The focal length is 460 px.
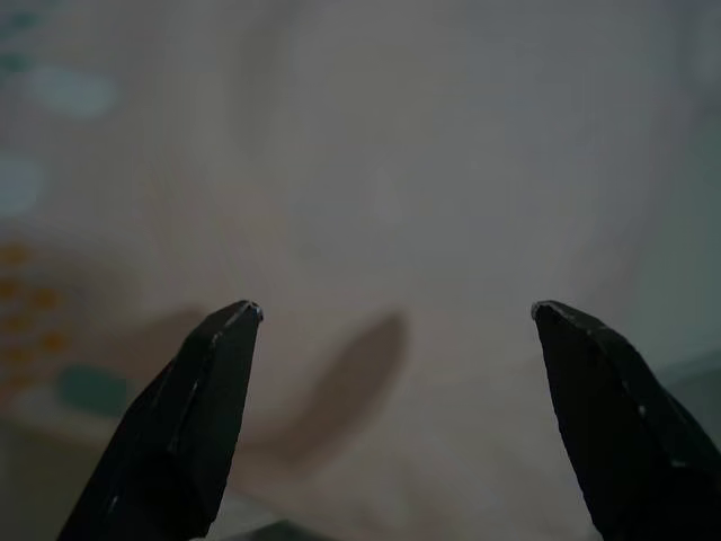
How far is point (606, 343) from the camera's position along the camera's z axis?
82 mm

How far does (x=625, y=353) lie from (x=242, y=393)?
0.075 metres

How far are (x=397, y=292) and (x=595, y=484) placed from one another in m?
0.085

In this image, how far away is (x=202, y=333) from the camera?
86 mm

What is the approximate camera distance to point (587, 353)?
0.086 metres

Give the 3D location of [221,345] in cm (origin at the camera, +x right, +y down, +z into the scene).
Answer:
(-2.6, 1.4, 8.3)

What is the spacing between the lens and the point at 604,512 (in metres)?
0.078

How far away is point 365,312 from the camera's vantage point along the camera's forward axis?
15.4cm

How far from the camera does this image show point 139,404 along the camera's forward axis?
7.4 centimetres

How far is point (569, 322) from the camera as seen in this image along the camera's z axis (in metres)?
0.094

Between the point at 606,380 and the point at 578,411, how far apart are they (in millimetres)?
13

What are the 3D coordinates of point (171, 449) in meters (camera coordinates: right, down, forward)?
(-0.028, 0.026, 0.067)

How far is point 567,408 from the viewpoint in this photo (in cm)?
9.4

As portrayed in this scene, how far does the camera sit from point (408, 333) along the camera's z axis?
157 mm

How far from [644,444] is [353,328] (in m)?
0.096

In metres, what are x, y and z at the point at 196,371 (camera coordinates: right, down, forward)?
(-0.028, 0.017, 0.077)

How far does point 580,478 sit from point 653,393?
2.5cm
